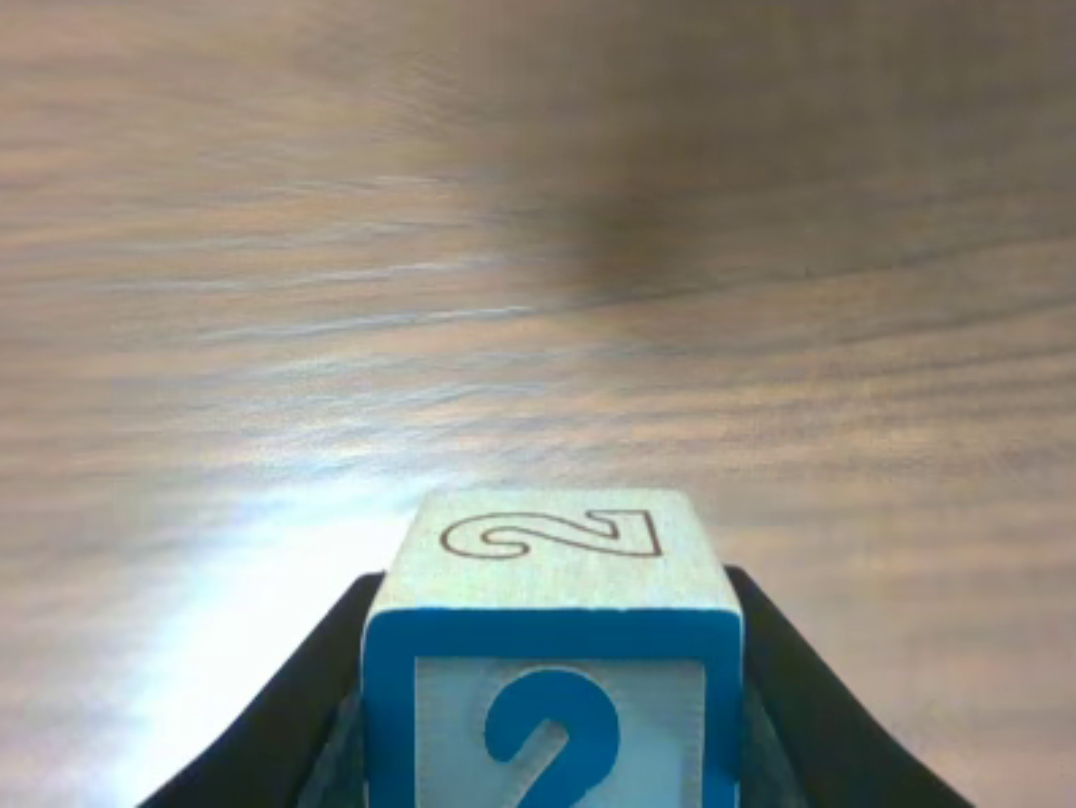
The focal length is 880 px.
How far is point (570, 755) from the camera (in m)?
0.07
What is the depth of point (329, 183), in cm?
15.3
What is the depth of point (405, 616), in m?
0.07
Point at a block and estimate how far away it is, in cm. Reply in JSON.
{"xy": [554, 627], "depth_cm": 6.7}
